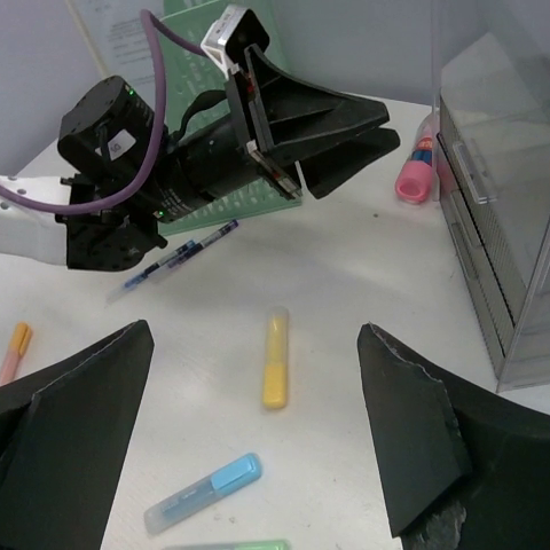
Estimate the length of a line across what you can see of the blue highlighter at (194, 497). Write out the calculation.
Actual size ≈ 12.4 cm
Opposite edges: (145, 525), (259, 462)
Apparent size = √((259 − 145)² + (525 − 462)²) = 130 px
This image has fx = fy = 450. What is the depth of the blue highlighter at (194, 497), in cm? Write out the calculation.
Depth = focal length × actual size / apparent size = 450 × 12.4 / 130 = 42.9 cm
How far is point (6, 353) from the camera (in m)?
0.606
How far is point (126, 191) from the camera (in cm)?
34.0
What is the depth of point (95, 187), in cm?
36.9
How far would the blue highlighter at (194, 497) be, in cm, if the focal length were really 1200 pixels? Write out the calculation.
Depth = focal length × actual size / apparent size = 1200 × 12.4 / 130 = 114.5 cm
